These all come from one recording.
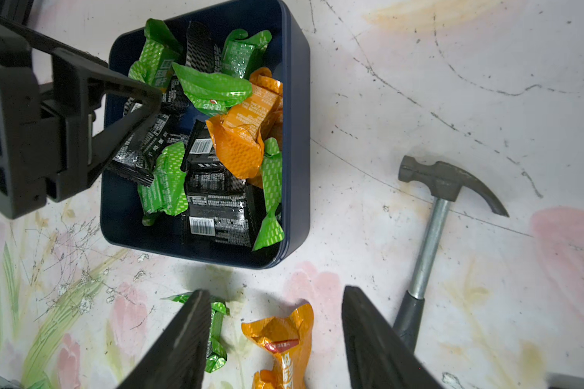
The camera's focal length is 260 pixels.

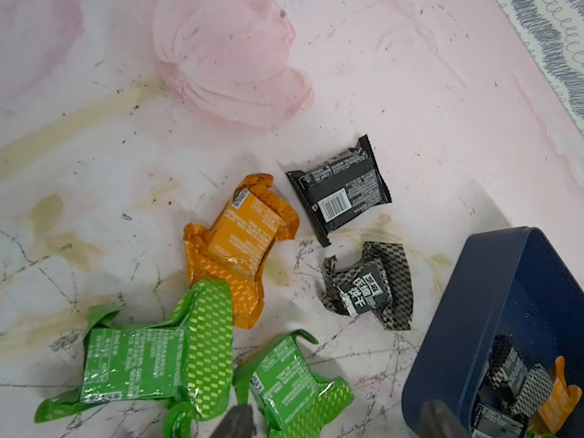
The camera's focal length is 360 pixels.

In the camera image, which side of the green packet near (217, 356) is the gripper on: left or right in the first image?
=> right
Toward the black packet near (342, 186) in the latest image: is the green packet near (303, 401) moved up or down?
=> up
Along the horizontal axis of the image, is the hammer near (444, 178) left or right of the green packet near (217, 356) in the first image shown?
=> right
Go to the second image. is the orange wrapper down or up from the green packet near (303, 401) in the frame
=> up
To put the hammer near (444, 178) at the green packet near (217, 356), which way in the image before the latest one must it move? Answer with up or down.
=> down
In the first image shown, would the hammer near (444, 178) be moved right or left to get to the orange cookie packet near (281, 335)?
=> left
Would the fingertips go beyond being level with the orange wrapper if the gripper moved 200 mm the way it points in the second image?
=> Yep.
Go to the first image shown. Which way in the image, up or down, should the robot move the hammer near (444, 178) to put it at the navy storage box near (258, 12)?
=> up
